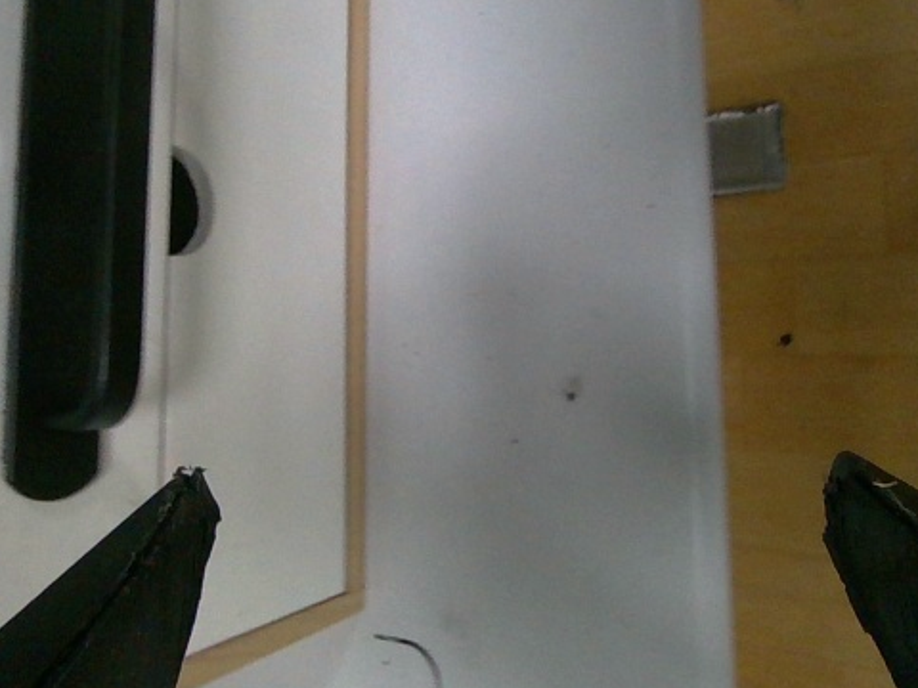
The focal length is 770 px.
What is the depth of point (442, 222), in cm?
35.7
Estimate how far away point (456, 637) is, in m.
0.34
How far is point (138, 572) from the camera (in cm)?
8.0
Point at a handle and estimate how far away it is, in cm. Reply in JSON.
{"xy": [85, 176], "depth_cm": 21.8}
